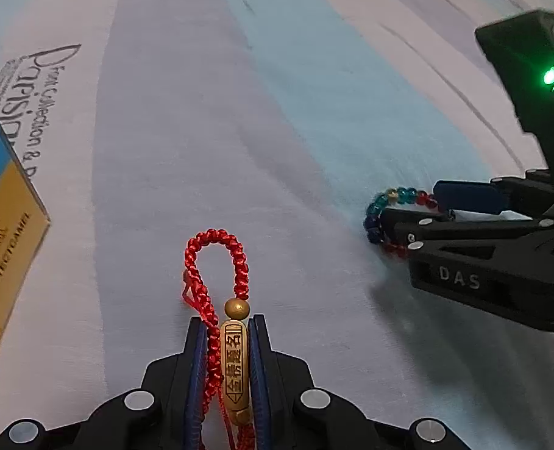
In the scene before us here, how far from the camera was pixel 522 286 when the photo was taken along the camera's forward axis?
10.5cm

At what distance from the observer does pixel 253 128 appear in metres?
0.26

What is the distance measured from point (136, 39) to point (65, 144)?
0.17 meters

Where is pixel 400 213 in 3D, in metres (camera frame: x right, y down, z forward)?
(0.069, -0.007, 0.201)

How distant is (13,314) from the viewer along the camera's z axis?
154 millimetres

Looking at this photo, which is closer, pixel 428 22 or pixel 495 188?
pixel 495 188

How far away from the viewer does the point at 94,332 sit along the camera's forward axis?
158 millimetres

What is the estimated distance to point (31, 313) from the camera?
0.16 meters

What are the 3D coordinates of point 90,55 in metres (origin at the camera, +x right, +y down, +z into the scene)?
(-0.183, -0.176, 0.319)

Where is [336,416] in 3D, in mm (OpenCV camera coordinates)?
(13, 39, 70)

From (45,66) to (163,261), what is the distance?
0.28 m

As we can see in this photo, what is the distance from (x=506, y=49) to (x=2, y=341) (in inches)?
9.77

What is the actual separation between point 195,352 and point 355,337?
102 mm

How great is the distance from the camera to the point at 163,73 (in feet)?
0.98

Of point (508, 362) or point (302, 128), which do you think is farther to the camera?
point (302, 128)

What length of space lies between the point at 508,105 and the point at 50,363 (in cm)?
46.3

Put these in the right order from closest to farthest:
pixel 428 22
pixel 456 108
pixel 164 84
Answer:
pixel 164 84
pixel 456 108
pixel 428 22

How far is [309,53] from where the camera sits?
1.125 ft

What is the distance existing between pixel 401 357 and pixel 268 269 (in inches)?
3.24

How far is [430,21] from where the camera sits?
1.550 ft

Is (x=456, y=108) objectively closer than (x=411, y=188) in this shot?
No

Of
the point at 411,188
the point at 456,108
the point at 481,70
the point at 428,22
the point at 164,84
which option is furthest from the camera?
the point at 428,22

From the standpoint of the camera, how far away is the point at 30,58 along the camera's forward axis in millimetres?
322
